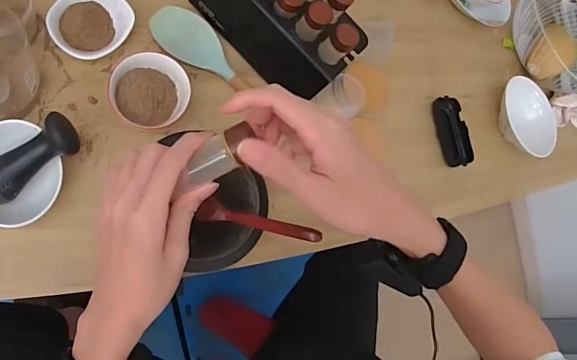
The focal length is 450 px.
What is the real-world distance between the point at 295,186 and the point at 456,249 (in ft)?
0.460

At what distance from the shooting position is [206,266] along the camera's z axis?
1.387ft

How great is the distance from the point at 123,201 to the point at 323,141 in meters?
0.152

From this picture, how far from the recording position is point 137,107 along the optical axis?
18.40 inches

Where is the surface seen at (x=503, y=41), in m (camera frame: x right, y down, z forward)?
(0.419, -0.261, 0.770)

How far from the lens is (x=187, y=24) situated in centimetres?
52.8

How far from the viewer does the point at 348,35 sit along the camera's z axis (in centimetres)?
47.8

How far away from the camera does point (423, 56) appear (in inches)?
27.22

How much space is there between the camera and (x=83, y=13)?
462mm

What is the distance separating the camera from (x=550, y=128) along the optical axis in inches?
27.47

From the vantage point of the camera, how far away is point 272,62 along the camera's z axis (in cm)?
54.7

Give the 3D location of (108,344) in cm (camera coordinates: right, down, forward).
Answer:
(-13.1, 12.3, 29.7)

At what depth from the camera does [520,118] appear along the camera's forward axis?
2.257 ft

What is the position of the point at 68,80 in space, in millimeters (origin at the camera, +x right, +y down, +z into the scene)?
(-256, -112, 468)
